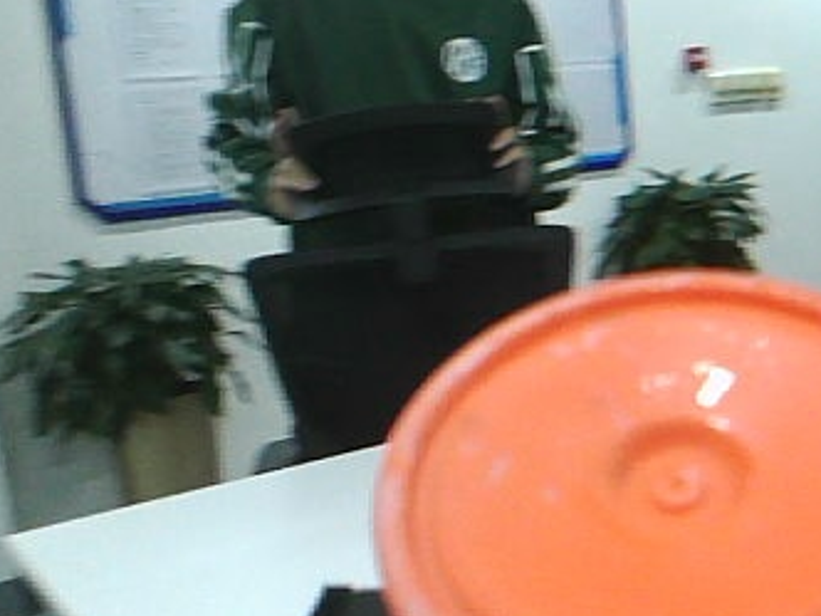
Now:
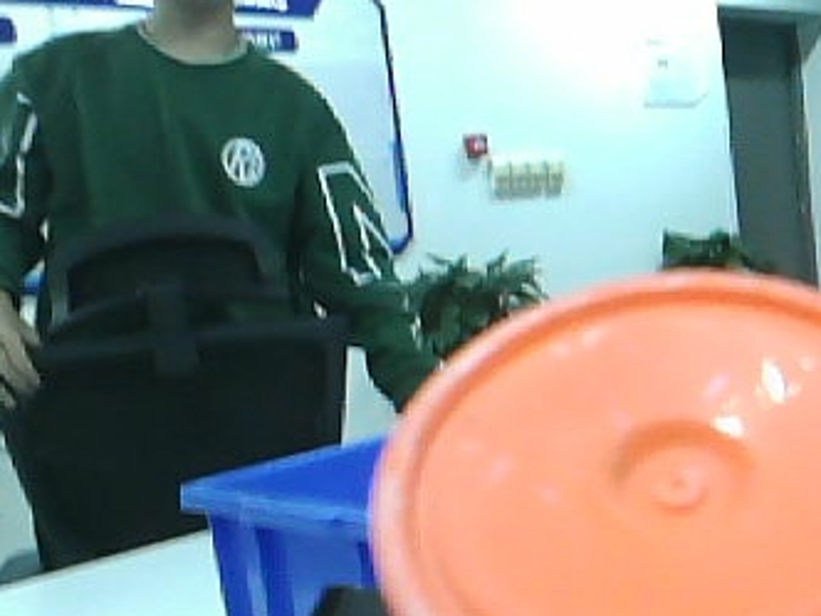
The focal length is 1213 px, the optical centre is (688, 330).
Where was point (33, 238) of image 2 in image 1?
[278, 147]
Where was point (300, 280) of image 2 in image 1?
[533, 189]
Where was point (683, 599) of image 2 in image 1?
moved
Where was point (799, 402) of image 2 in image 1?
moved
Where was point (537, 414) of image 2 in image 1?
moved
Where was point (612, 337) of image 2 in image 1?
moved
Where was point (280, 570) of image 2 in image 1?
hidden
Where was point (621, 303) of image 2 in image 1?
moved
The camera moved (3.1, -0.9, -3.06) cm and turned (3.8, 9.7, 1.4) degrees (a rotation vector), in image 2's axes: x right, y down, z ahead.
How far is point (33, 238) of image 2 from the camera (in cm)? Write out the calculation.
In image 1: (278, 147)
Lens distortion: small
Without the rotation = (278, 147) rotated by (-3.8, -9.7, -1.4) degrees = (33, 231)
Shift in y = 231 − 238 = -7 px, too small to triangulate
Estimated depth ≈ 169.6 cm
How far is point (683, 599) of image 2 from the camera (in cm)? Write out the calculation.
In image 1: it moved, so can't triangulate
Estimated depth ≈ 8.0 cm
